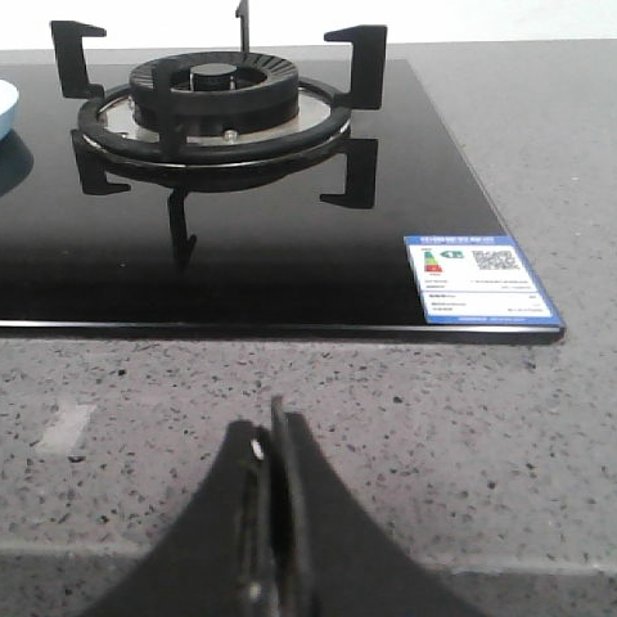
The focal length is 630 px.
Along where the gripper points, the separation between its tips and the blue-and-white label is 0.137 meters.
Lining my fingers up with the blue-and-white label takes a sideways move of 0.081 meters right.
